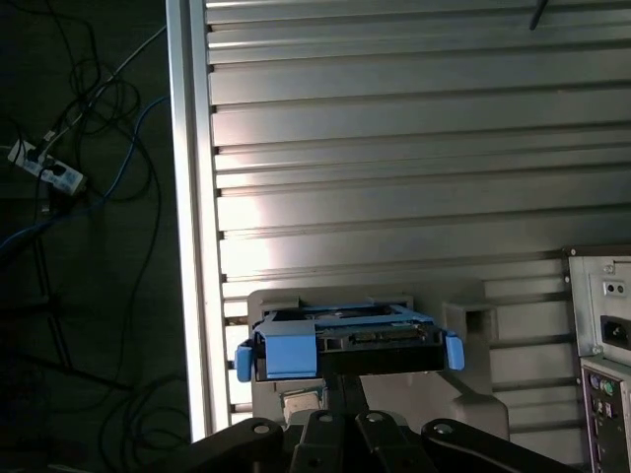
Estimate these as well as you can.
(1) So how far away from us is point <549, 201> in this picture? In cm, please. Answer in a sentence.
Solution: Relative to the camera, point <549, 201> sits at a depth of 36.9 centimeters.
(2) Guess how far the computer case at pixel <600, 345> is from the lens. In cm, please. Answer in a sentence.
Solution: Seen from the camera, the computer case at pixel <600, 345> lies at a depth of 34.3 centimeters.
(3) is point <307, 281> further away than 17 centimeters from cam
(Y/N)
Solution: Y
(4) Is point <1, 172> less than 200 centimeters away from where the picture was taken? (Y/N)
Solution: Y
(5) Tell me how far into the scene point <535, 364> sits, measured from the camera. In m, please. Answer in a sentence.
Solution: The depth of point <535, 364> is 0.362 meters.
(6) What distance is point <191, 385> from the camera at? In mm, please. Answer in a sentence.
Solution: From the lens, point <191, 385> is about 358 millimeters away.
